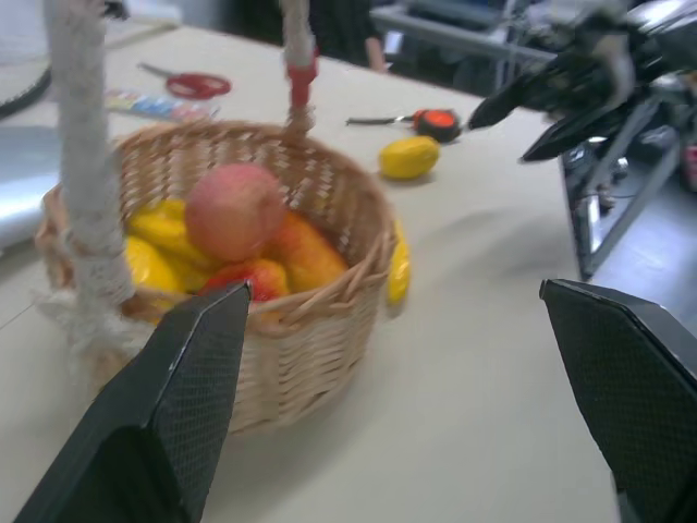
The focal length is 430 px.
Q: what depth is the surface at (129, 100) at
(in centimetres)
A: 58.7
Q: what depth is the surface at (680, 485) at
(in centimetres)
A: 6.0
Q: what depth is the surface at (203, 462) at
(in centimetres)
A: 6.9
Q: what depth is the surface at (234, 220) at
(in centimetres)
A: 25.8
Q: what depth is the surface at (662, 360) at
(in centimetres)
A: 6.4
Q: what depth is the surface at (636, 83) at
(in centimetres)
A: 34.5
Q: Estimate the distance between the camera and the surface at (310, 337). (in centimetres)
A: 19.6
